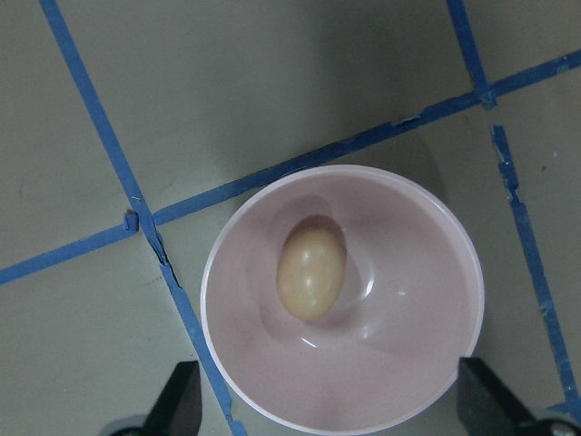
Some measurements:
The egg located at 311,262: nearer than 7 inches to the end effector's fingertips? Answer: Yes
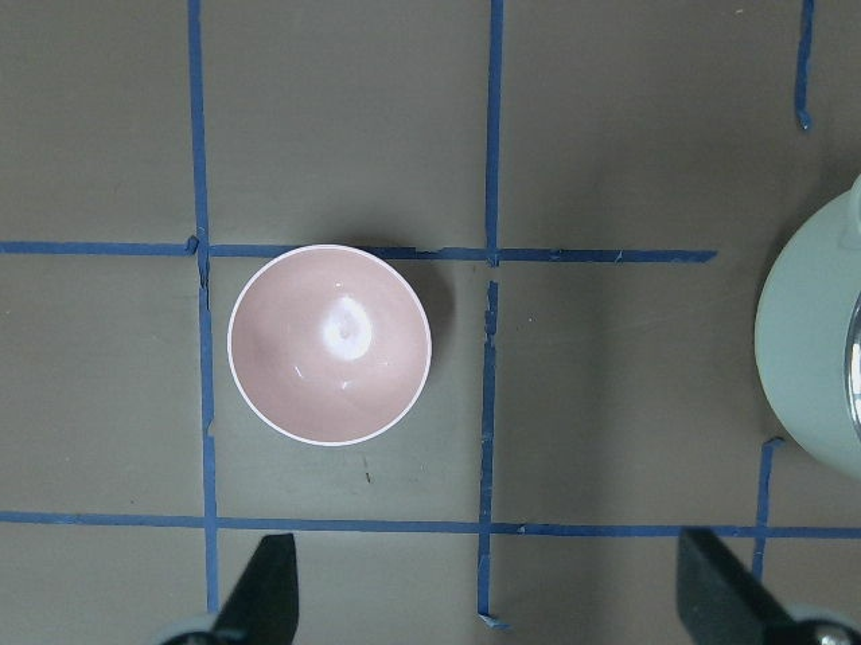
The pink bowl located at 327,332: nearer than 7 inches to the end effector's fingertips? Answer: No
